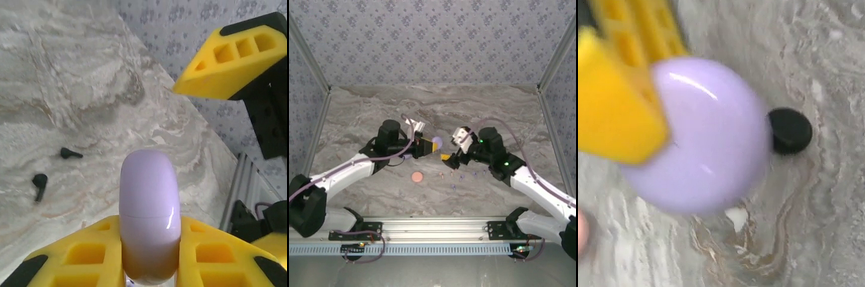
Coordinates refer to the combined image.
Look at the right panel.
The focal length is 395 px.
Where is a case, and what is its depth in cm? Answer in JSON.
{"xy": [704, 138], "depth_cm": 11.8}
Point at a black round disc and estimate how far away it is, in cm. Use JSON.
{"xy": [789, 130], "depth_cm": 36.8}
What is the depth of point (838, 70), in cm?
46.0
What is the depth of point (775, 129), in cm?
36.4
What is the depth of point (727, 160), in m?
0.119
